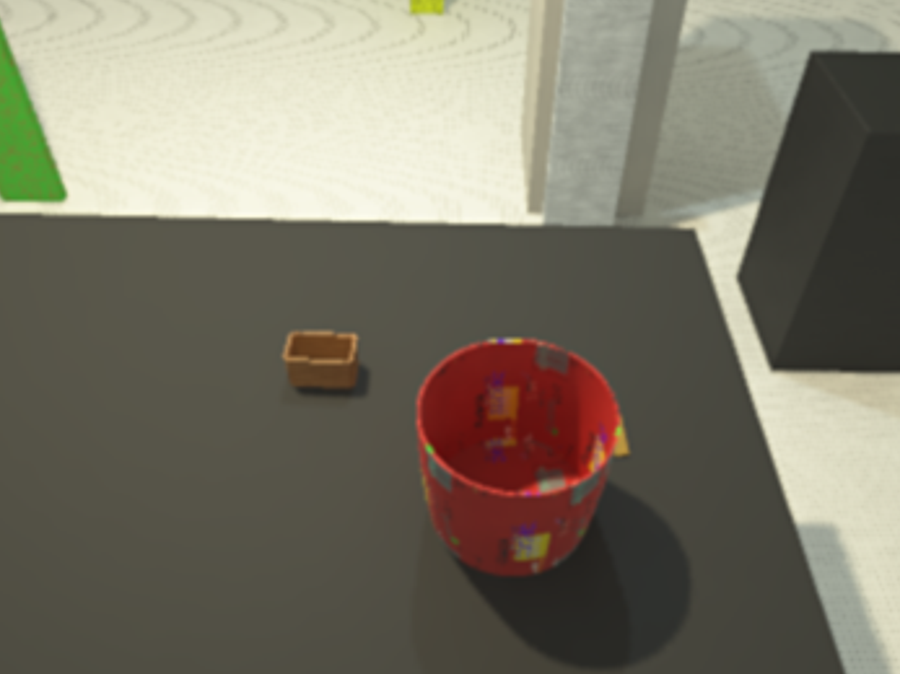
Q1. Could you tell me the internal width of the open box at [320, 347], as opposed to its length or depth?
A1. approximately 46mm

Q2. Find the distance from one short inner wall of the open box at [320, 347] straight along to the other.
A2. approximately 81mm

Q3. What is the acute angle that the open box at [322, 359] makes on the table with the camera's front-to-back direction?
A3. approximately 87°

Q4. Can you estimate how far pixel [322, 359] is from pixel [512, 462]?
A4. approximately 297mm

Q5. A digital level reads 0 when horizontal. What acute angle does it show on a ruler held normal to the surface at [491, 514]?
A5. approximately 2°

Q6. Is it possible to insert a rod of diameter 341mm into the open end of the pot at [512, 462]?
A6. no

